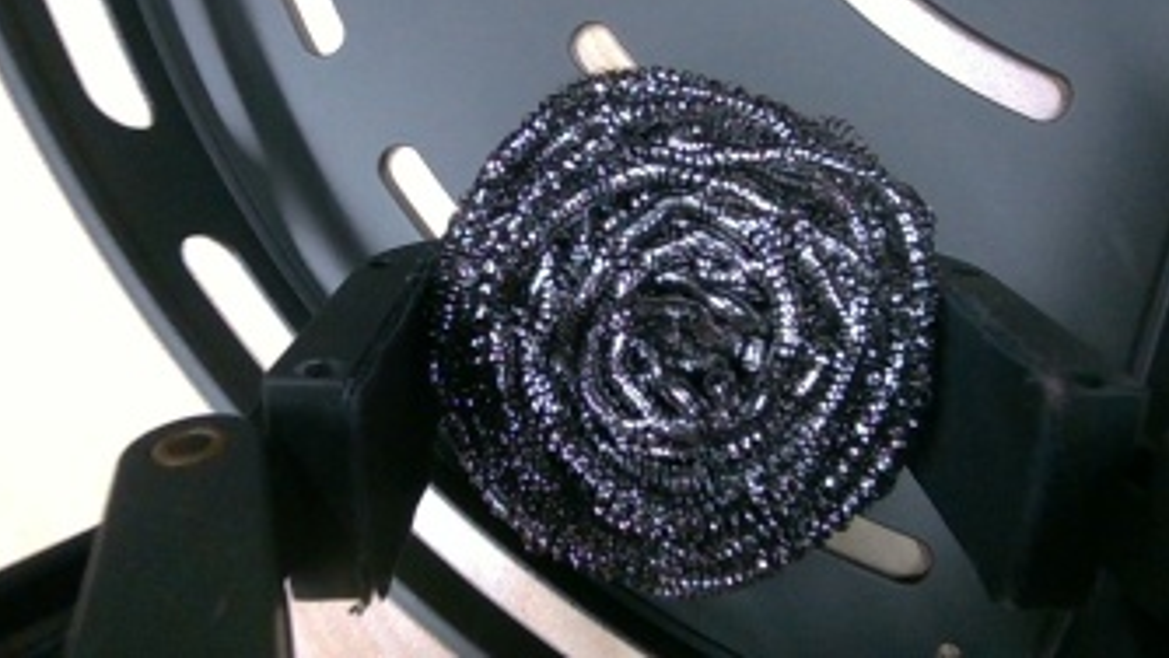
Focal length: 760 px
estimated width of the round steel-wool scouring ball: 0.05 m
